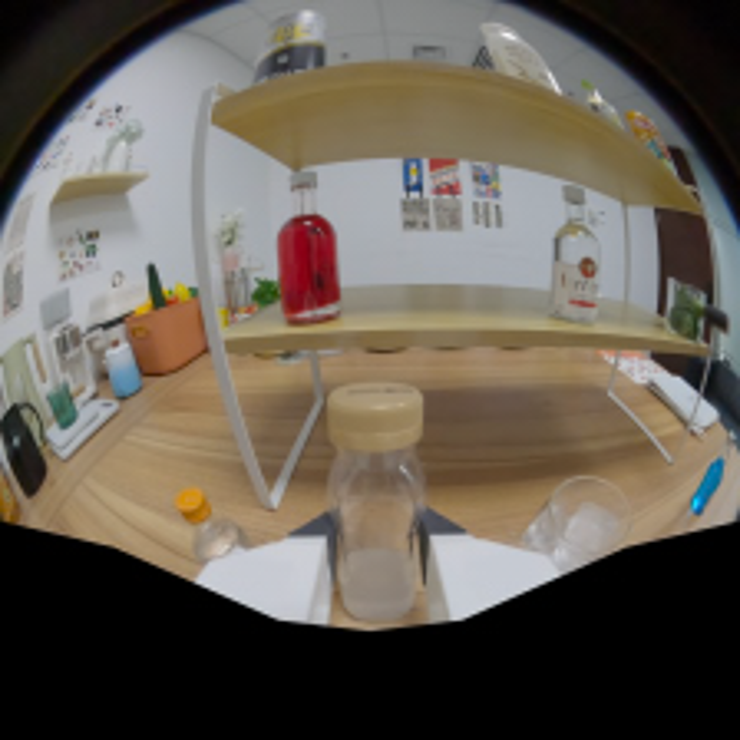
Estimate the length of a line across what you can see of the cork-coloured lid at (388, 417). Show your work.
Physical size: about 3.2 cm
Endpoints: (328, 417), (421, 417)
Apparent size = 421 - 328 = 93 px
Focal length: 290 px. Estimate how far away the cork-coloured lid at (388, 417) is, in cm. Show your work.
Depth = focal length * physical size / apparent size = 290 * 3.2 / 93 = 10.0 cm
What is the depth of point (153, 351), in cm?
51.4
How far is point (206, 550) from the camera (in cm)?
11.8
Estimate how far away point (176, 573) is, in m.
0.147
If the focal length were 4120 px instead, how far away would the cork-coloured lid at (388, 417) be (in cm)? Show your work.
Depth = focal length * physical size / apparent size = 4120 * 3.2 / 93 = 141.8 cm
